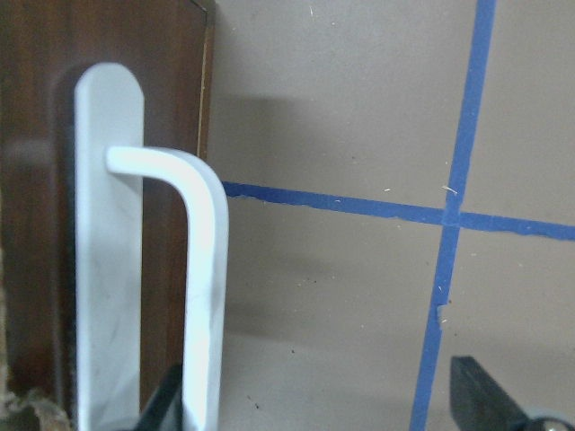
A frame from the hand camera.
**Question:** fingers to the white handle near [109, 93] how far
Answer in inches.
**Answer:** 4.9

